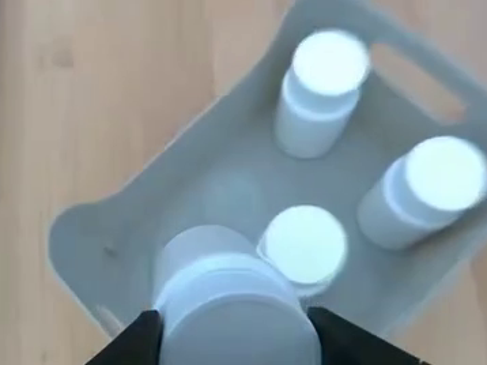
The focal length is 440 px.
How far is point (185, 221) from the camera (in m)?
0.27
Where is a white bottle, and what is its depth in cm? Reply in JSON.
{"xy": [329, 67], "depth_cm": 20.9}
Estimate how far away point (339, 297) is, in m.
0.26
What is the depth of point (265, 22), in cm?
30.4
